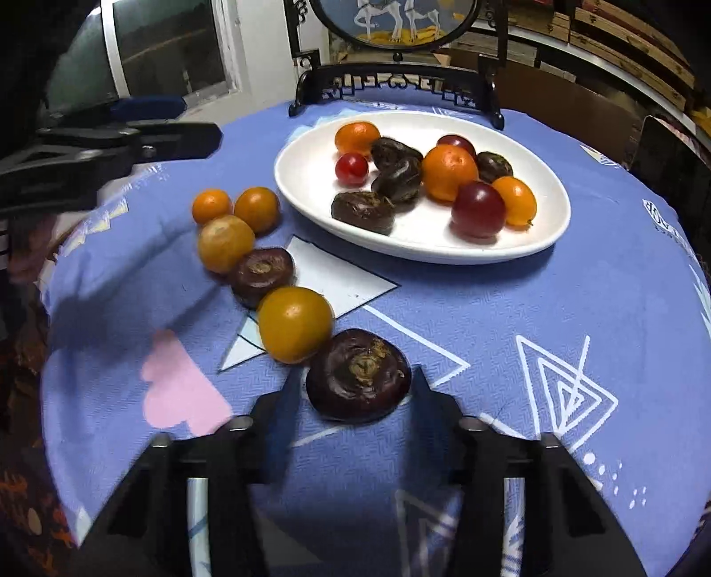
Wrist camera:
Taking the white plate @ (305,175) as the fixed target, in which direction, right or left, must the dark red fruit @ (477,209) travel within the frame?
a. right b. left
b
in this photo, which way does the dark chestnut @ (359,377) have to slide to end up at the dark red fruit @ (477,209): right or left?
a. right b. left
a
Considering the gripper fingers open to 6.5 cm, is the dark chestnut too wide to fit between them?
a. No b. Yes
a
Judging by the image, which way, down or up, should the dark chestnut go to reach the dark red fruit @ (477,209)?
a. down b. up
b
Vertically in the image, from the dark chestnut to the white plate @ (305,175): up or down?
a. down b. up
b
So to get the white plate @ (305,175) to the dark red fruit @ (477,209), are we moving it closer to the camera or farther from the camera?
a. farther b. closer
b
With the camera as the reference point, is the dark chestnut farther or closer than the white plate @ (305,175)?
a. farther b. closer
b
